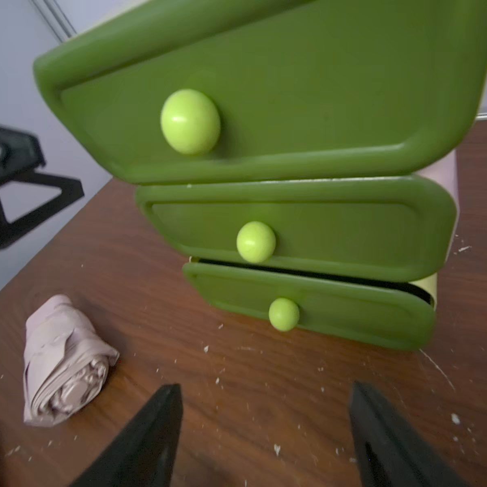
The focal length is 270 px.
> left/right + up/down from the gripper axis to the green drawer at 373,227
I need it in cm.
6.0 centimeters to the right, 3.4 centimeters up
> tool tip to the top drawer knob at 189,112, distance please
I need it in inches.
4.1 inches
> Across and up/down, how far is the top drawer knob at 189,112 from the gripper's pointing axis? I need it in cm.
2.5 centimeters to the left, 8.3 centimeters up
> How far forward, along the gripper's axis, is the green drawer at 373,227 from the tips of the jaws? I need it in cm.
6.3 centimeters
